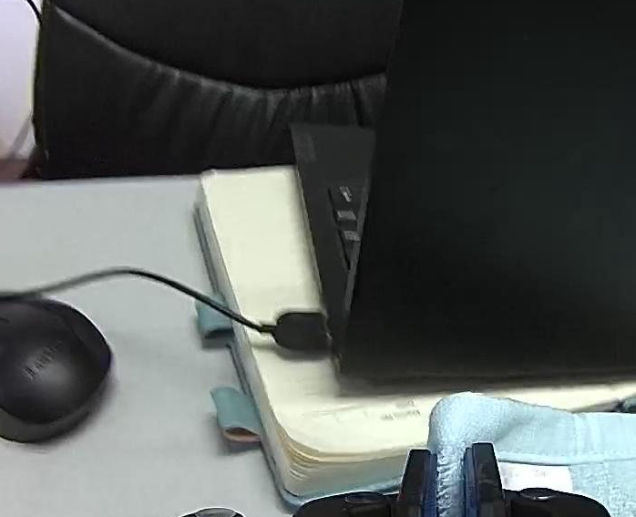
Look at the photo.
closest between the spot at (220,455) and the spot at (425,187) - the spot at (425,187)
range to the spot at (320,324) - 0.267 metres
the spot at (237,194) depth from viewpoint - 0.367 metres
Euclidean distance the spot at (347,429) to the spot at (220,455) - 0.055 metres
